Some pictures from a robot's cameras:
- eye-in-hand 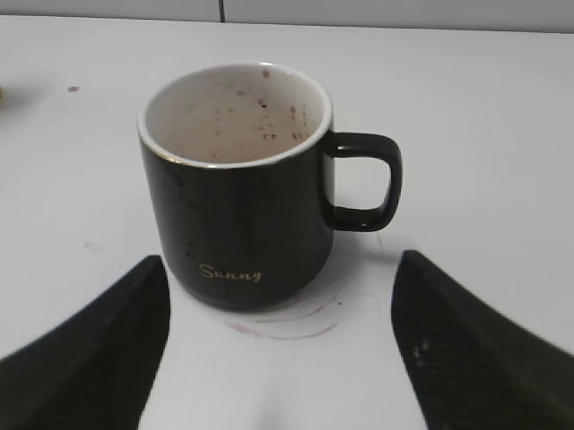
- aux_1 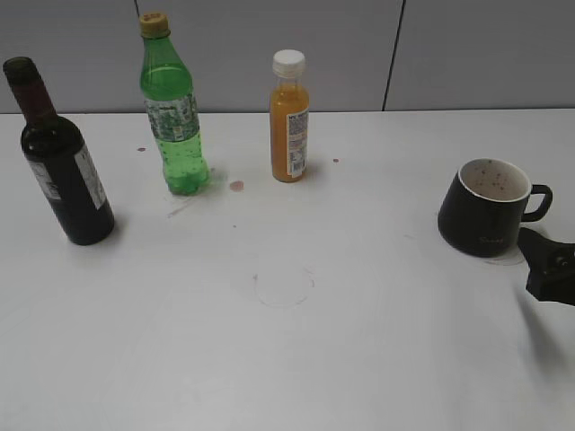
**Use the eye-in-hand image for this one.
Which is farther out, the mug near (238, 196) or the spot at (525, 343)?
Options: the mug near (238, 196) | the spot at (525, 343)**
the mug near (238, 196)

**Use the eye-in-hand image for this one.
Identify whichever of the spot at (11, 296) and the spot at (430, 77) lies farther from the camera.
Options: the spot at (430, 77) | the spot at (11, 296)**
the spot at (430, 77)

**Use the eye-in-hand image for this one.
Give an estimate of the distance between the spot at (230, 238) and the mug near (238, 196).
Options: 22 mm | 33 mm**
22 mm

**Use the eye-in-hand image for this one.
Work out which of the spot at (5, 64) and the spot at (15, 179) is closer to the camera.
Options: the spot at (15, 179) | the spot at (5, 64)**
the spot at (15, 179)

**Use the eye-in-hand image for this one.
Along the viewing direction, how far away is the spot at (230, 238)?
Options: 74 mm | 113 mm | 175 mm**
175 mm

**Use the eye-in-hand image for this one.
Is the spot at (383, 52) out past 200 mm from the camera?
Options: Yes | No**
Yes

